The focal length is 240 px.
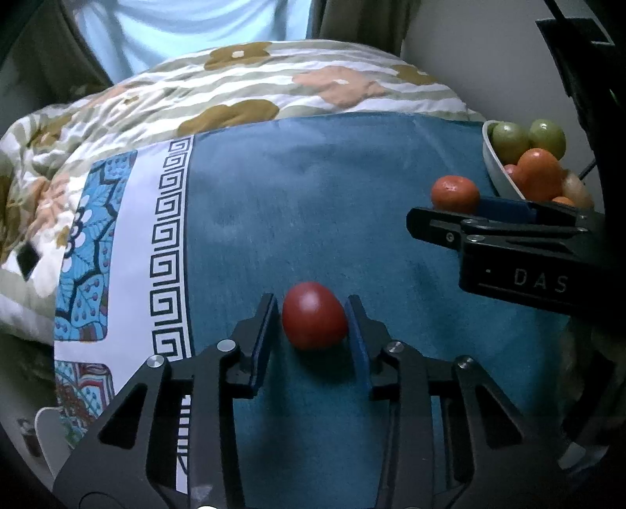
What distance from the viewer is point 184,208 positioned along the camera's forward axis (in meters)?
0.155

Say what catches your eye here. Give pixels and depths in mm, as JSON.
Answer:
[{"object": "red tomato", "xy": [315, 315], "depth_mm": 104}, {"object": "teal cloth", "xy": [313, 195], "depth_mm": 167}]

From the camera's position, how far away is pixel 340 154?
19.2 cm

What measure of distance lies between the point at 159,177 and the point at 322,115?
0.166 m

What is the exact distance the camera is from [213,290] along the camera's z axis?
12.9cm

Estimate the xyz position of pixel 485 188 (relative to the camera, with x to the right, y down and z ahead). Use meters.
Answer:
(0.172, -0.052, 0.190)

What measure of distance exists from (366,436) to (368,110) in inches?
26.61

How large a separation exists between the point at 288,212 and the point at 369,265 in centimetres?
6.3

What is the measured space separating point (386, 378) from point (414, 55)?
1.484 m

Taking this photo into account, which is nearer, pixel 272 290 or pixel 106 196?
pixel 272 290

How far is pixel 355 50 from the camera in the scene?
0.799 metres

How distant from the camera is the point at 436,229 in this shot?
4.34 inches

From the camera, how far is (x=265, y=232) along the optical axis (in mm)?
150

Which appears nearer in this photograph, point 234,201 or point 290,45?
point 234,201

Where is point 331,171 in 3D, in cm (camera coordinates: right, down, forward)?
(1.5, -5.3, 18.1)

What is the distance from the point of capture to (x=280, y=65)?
0.676 meters

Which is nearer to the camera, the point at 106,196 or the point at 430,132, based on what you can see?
the point at 106,196

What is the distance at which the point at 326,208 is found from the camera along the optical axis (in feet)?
0.535
